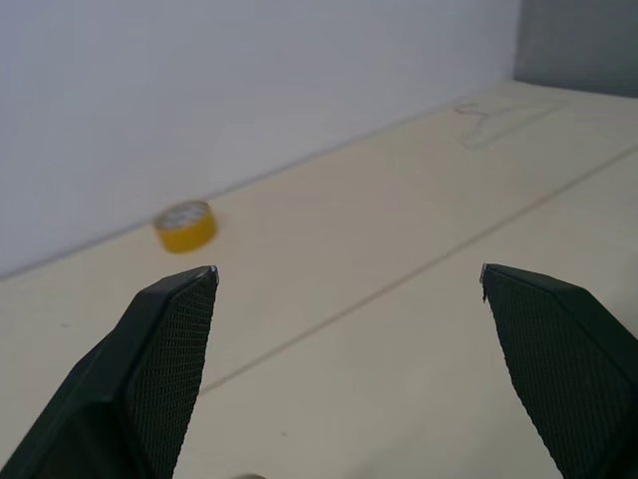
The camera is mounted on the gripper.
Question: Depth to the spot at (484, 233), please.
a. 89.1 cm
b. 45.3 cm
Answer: b

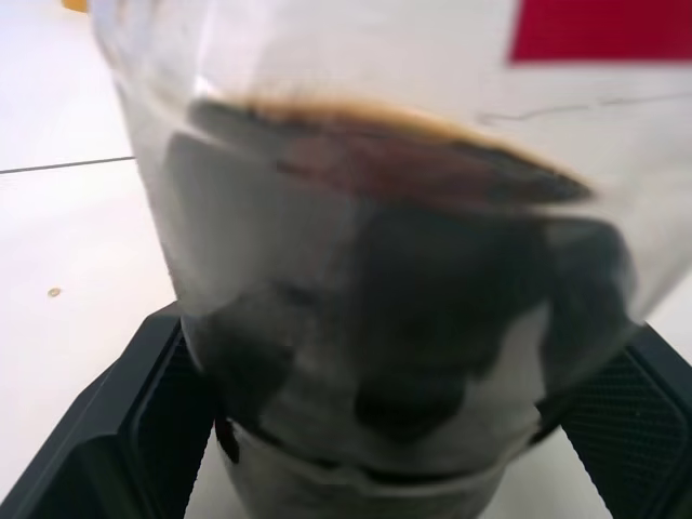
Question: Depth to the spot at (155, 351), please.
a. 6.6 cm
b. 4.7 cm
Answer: a

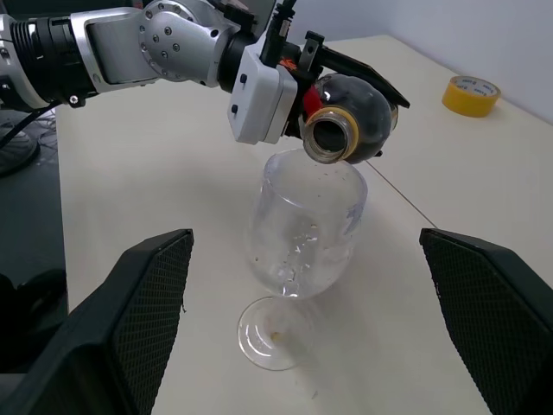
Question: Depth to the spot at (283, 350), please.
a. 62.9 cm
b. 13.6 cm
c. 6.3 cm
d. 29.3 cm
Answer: d

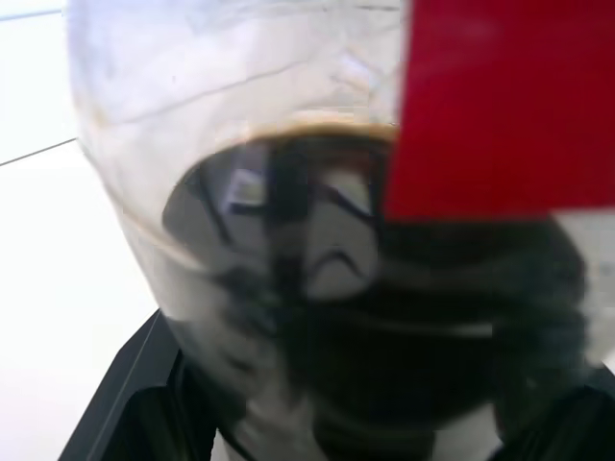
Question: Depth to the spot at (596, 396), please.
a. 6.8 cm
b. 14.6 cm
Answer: a

